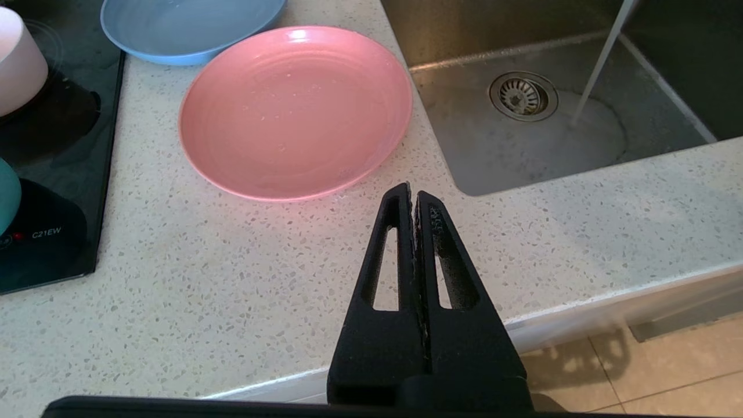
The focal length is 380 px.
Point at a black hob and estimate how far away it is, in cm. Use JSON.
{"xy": [52, 191], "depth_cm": 32.9}
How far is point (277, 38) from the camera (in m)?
0.396
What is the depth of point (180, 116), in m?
0.330
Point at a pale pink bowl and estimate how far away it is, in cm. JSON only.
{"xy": [17, 61], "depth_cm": 36.1}
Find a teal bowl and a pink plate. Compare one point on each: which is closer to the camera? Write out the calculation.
Teal bowl: at (5, 197), depth ≈ 29.3 cm
Pink plate: at (296, 110), depth ≈ 36.9 cm
Compare the depths: 29.3 < 36.9
Answer: teal bowl
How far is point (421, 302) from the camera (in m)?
0.093
